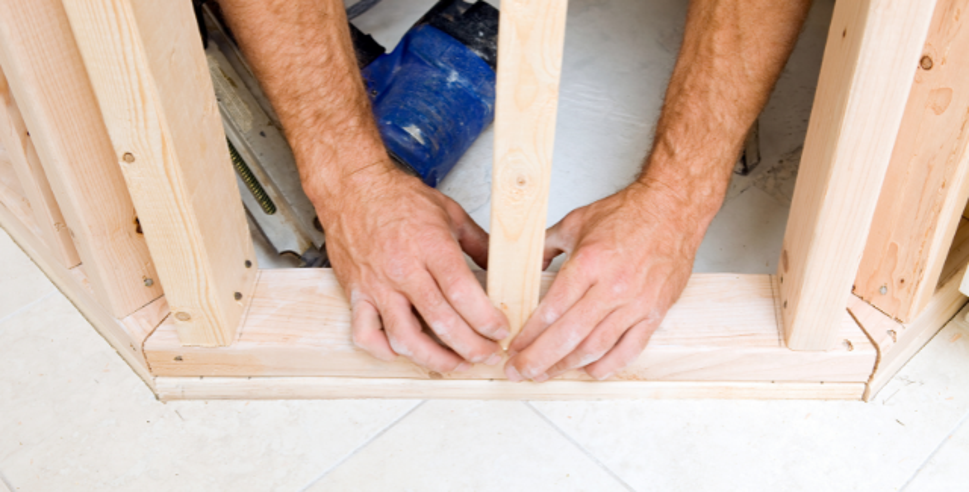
How wide is the wooden batten at (673, 354), so I know how far to open the claw? Answer: 3.0 inches
how long the wooden batten at (673, 354) in real life Answer: 19.7 inches
What is the distance between the camera and the wooden batten at (673, 354)? Answer: 29.5 inches
